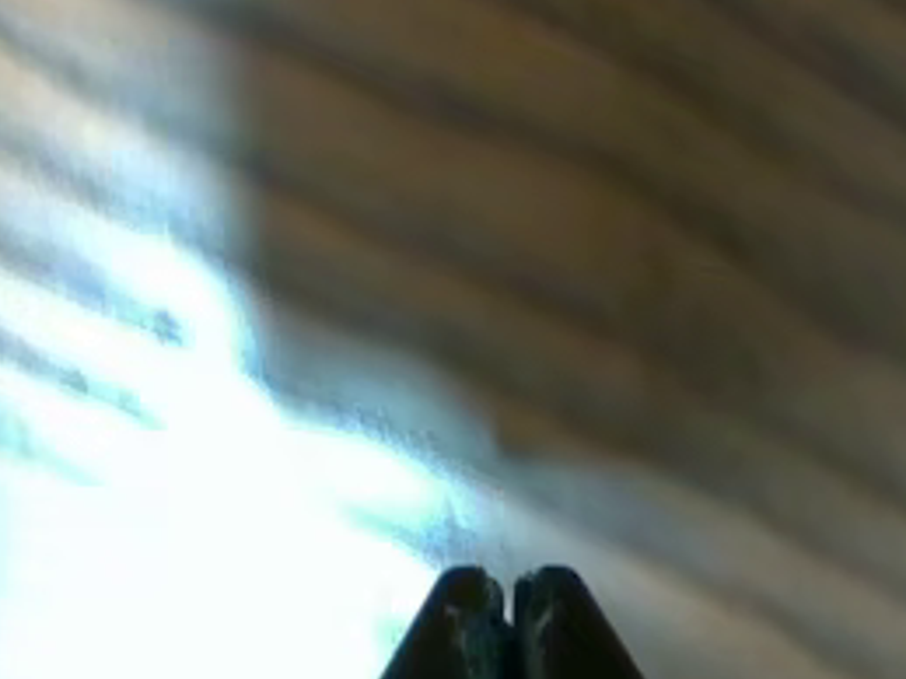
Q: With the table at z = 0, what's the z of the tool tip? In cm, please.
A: 2.0 cm.
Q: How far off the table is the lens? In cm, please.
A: 10.1 cm.
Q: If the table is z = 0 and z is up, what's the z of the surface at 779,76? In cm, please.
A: 0.0 cm.
